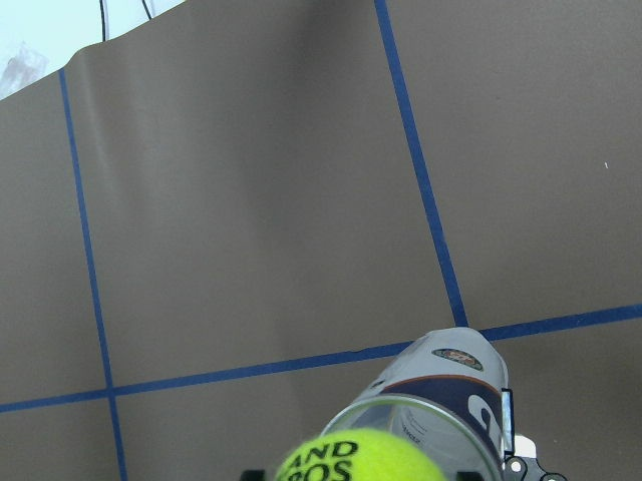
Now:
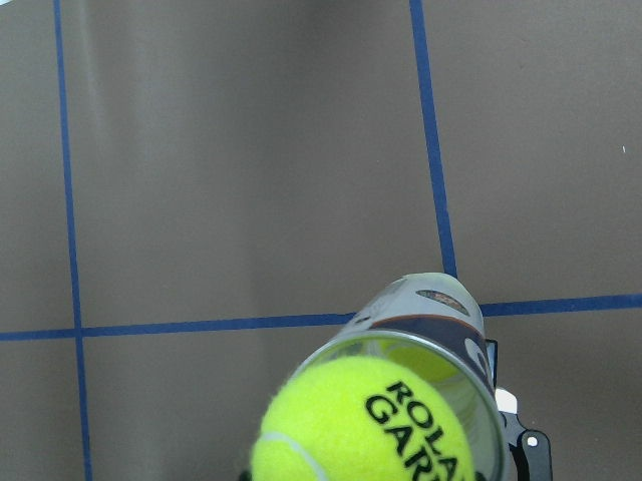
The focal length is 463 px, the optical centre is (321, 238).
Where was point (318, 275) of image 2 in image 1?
[330, 315]
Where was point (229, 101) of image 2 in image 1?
[229, 159]
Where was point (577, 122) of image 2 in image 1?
[557, 144]
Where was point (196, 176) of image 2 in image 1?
[205, 233]
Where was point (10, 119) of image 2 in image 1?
[31, 197]
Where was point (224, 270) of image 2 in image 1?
[240, 319]
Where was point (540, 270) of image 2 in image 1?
[541, 289]
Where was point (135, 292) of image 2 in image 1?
[160, 348]
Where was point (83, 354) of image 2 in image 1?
[117, 412]
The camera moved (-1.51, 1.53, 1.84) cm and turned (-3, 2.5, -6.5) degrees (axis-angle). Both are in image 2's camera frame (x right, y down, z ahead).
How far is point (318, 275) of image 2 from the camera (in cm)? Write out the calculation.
In image 1: (330, 315)
Lens distortion: small
Corrected for the turn = (330, 315) rotated by (3, -2.5, 6.5) degrees = (302, 290)
Disparity in x = 302 - 318 = -16 px
Pixels from centre = 302 - 321 = -19 px
Depth = (focal length × move right - pixels from centre × move ahead) / disparity = (463 × (-1.51) - (-19) × 1.84) / (-16) = (-699.13 - (-34.96)) / (-16) = -664.17 / (-16) = 41.5 cm
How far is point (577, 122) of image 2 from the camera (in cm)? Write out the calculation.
In image 1: (557, 144)
Lens distortion: small
Corrected for the turn = (557, 144) rotated by (3, -2.5, 6.5) degrees = (545, 147)
Disparity in x = 545 - 577 = -32 px
Pixels from centre = 545 - 321 = 224 px
Depth = (focal length × move right - pixels from centre × move ahead) / disparity = (463 × (-1.51) - 224 × 1.84) / (-32) = (-699.13 - 412.16) / (-32) = -1111.29 / (-32) = 34.7 cm
